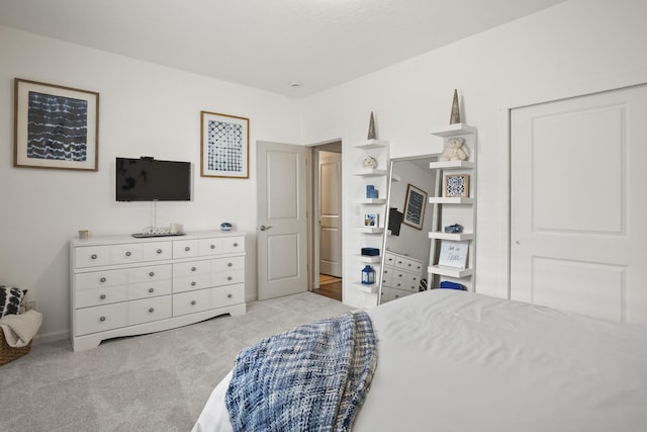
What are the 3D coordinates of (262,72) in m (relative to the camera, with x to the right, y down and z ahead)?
(-0.69, -1.63, 3.95)

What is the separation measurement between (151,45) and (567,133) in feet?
11.9

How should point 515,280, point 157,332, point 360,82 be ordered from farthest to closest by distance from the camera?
point 360,82, point 157,332, point 515,280

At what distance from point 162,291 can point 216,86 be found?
2440mm

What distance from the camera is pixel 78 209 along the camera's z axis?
10.8ft

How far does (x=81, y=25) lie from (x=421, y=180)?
10.8ft

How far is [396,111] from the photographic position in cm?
370

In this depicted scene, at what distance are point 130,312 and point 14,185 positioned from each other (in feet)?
4.82

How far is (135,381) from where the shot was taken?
2.39 meters

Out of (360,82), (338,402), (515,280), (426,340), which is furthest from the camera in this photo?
(360,82)

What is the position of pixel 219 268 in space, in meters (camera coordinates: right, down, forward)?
(-1.10, 0.56, 3.71)

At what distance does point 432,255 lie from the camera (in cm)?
334

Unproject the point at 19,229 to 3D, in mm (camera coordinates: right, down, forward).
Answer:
(-2646, 114, 3035)

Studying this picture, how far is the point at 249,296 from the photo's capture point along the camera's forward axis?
4438 mm

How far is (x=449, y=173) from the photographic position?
3.22m

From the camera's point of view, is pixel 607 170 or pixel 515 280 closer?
pixel 607 170

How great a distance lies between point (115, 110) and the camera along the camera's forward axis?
11.4 feet

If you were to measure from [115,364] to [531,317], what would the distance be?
2.82 meters

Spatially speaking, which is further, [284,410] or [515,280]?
[515,280]

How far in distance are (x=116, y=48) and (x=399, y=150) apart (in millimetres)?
2961

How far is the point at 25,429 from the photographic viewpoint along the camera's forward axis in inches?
73.9

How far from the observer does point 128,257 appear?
3.14 meters

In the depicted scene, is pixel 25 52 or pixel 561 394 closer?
pixel 561 394
